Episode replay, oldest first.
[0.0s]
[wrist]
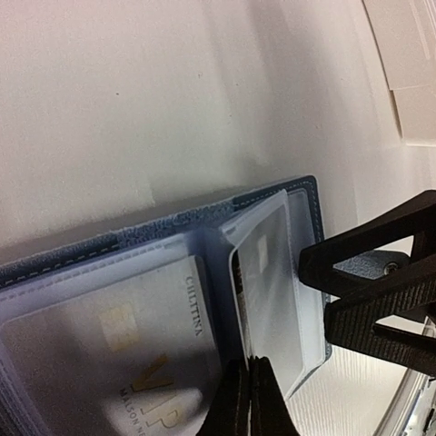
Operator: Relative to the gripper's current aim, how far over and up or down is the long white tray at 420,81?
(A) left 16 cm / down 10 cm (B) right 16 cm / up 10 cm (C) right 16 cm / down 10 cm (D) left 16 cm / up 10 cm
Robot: B
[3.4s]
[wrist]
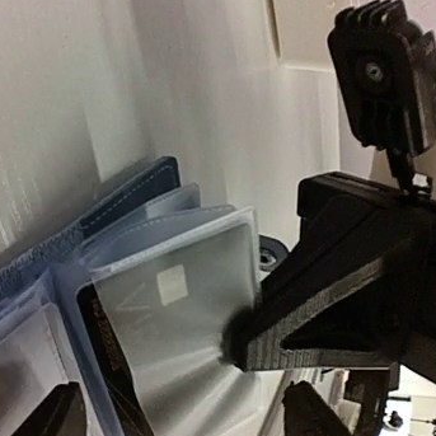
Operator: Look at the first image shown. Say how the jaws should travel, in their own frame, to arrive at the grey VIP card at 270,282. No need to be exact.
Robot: Right 1 cm / up 2 cm / forward 3 cm.
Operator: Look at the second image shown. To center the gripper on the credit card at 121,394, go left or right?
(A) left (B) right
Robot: A
